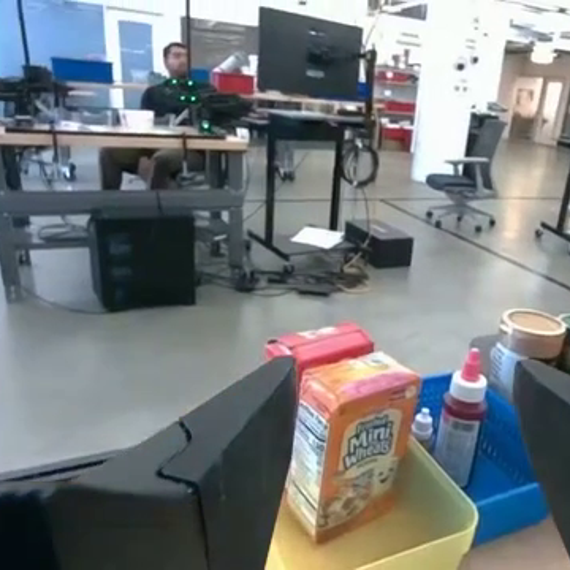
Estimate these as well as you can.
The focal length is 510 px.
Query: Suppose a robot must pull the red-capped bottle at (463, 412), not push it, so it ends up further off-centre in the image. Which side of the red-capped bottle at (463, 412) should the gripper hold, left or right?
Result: right
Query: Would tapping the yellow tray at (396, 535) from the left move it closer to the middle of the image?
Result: no
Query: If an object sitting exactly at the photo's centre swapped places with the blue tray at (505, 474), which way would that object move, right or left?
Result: right
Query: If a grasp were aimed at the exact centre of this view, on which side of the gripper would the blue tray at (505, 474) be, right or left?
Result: right
